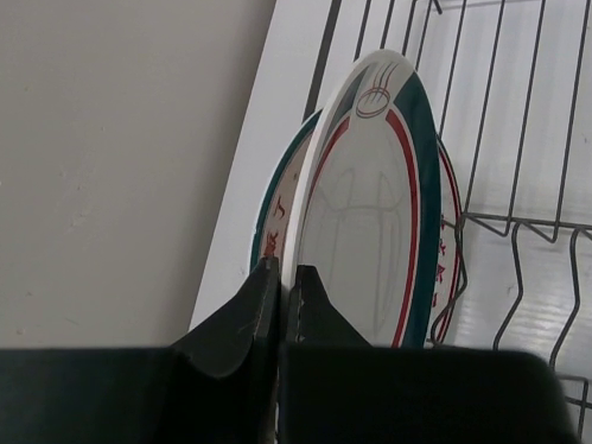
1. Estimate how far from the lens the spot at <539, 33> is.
approx. 14.1 inches
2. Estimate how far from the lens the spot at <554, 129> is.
approx. 13.4 inches
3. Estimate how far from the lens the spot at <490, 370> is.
approx. 1.3 inches
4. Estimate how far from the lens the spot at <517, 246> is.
approx. 13.2 inches
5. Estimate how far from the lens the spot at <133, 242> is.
approx. 17.0 inches
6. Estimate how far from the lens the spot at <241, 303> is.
approx. 4.1 inches
